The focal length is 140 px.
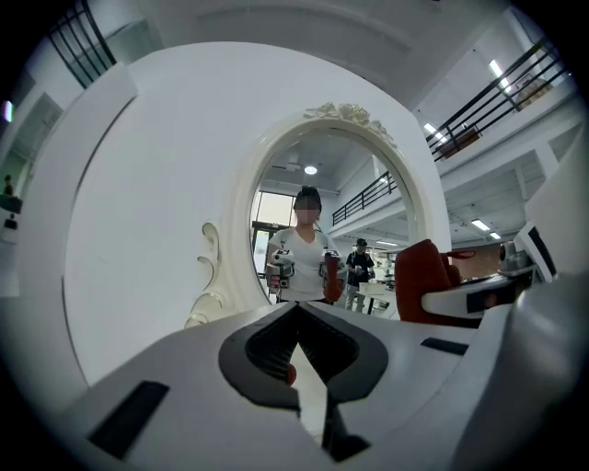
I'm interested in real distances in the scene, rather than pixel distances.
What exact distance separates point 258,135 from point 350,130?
0.915 feet

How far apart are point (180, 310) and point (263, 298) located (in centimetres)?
17.0

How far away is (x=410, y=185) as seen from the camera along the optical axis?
1.104 feet

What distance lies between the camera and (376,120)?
321 mm

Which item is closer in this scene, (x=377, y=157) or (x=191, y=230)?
(x=191, y=230)

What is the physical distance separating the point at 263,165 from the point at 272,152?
45 millimetres

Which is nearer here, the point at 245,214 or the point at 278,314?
the point at 278,314

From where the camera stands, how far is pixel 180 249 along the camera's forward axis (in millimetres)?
225

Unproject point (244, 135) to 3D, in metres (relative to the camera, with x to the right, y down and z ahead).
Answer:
(-0.125, -0.238, 0.285)

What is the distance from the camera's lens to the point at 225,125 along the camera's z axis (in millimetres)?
287

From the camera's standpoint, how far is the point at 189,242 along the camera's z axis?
0.23 meters

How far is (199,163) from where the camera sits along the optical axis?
26.2 centimetres

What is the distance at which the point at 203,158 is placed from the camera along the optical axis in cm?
26.5

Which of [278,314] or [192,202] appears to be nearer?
[278,314]

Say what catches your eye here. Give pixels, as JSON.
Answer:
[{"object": "mirror", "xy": [335, 230]}]

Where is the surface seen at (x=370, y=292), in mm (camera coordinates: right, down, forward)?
(1204, 945, 1994)

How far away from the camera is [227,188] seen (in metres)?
0.25

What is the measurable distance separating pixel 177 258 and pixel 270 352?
0.27m
